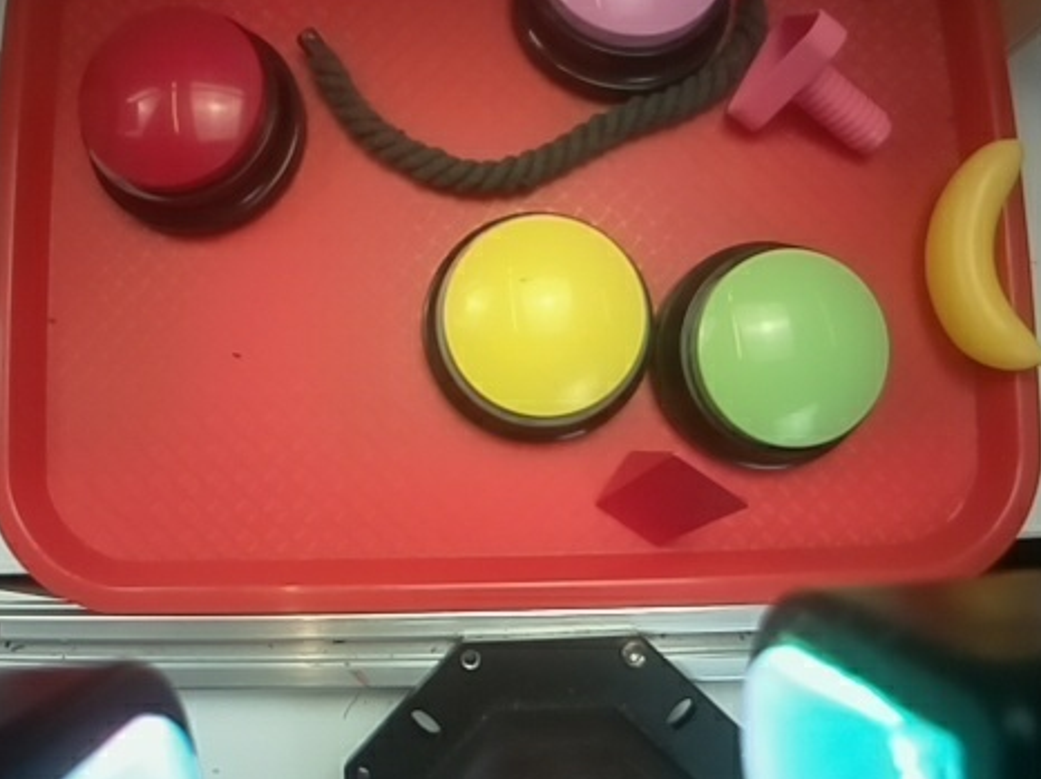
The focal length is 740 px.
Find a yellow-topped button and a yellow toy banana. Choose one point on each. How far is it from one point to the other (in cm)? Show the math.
Yellow-topped button: pixel (541, 322), depth ≈ 26.2 cm
Yellow toy banana: pixel (981, 260), depth ≈ 26.5 cm
Difference in the image plane ≈ 16.8 cm
Depth difference = 26.5 − 26.2 = 0.3 cm
Total distance = √(difference in the image plane² + depth difference²) = √(16.8² + 0.3²) = 16.8 cm
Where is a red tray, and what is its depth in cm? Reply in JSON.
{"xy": [119, 505], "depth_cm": 29.2}
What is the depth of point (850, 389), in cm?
25.9
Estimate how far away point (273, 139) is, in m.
0.275
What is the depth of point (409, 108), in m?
0.292
